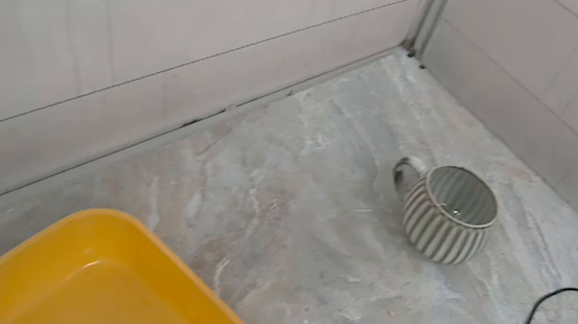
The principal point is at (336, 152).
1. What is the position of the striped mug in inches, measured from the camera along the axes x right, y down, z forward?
(6.0, 0.2, 23.9)
